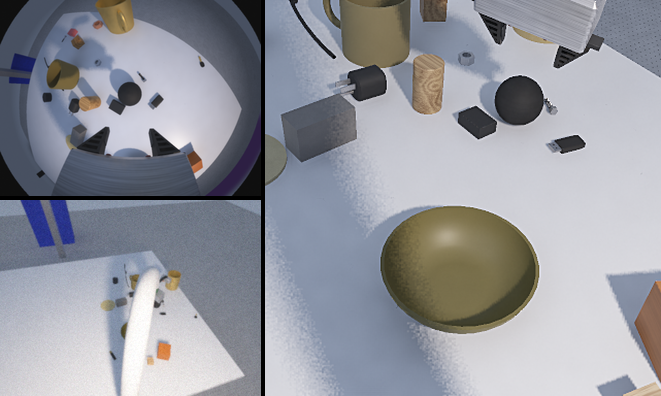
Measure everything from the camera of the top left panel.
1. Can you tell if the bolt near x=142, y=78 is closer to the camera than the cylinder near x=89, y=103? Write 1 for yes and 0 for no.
0
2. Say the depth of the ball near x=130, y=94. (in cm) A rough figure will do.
18 centimetres or so.
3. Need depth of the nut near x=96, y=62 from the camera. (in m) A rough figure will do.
Close to 0.24 metres.
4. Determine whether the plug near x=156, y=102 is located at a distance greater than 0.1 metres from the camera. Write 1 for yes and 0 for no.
1
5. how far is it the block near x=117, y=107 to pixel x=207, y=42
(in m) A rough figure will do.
Straight line: 1.67 metres.
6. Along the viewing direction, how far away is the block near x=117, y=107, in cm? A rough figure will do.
Approximately 22 centimetres.
